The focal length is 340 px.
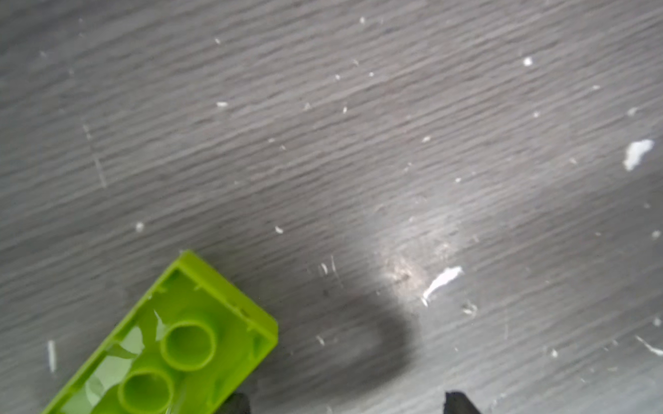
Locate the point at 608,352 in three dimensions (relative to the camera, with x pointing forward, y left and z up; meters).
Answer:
(0.120, -0.104, -0.051)

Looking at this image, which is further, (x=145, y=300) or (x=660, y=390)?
(x=660, y=390)

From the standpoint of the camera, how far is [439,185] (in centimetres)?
10.0

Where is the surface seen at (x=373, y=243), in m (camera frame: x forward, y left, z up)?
(0.100, -0.013, -0.010)

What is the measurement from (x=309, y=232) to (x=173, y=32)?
0.187 feet

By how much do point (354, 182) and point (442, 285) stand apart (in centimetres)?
4.3

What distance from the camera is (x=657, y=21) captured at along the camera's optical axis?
100mm

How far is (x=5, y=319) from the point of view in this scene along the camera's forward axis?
8.9 centimetres

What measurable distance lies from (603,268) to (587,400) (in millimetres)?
51

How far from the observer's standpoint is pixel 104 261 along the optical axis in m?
0.09

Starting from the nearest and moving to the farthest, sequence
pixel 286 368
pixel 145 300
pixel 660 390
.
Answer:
pixel 145 300
pixel 286 368
pixel 660 390

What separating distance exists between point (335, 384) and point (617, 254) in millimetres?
106

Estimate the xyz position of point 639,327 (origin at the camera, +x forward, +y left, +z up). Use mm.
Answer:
(120, -116, -43)

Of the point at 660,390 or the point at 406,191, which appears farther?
the point at 660,390

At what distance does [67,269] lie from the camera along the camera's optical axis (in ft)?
0.29

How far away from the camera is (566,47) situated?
98mm

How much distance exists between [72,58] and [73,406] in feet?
0.27

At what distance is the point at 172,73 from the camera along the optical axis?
0.09m

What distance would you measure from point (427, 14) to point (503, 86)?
29mm

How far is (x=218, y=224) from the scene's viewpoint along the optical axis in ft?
0.30

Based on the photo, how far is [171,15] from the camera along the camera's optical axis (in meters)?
0.08

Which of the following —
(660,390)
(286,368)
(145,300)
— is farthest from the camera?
(660,390)
